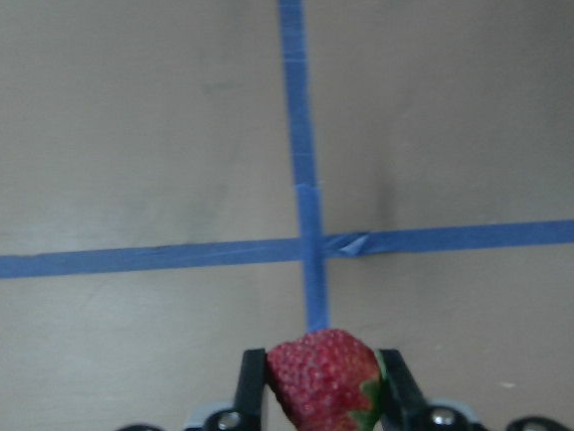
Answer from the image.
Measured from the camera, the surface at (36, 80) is 0.188 metres away.
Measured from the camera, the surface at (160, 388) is 0.208 metres away.
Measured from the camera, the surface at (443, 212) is 0.196 metres away.
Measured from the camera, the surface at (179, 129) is 0.191 metres away.
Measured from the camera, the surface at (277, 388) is 0.138 metres away.
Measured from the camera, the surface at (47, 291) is 0.201 metres away.
